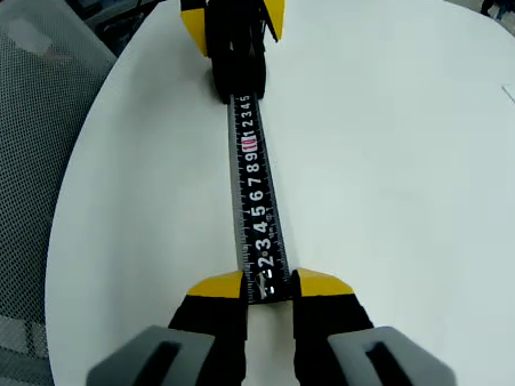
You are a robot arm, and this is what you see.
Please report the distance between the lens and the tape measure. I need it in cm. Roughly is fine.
12 centimeters
